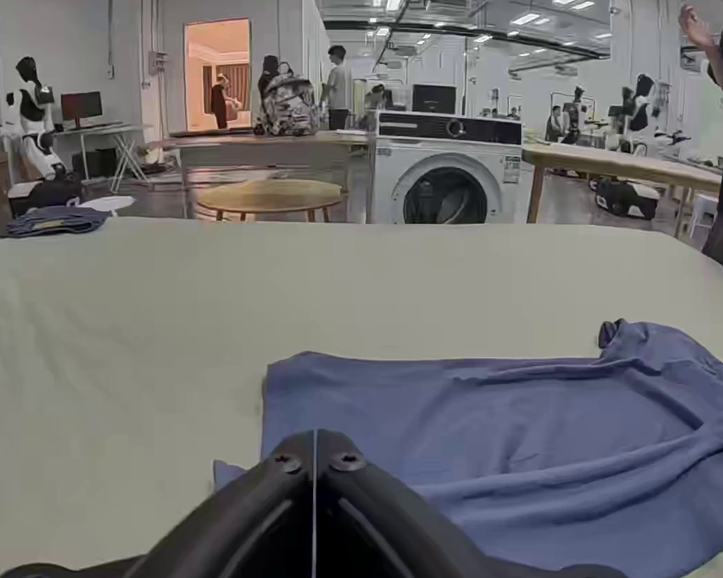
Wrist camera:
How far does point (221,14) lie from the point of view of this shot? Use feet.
16 feet.

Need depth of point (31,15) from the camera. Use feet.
10 feet.

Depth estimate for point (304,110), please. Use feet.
5 feet.

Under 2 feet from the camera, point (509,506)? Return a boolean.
True

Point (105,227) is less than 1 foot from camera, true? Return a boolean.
False

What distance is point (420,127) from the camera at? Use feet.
5 feet.

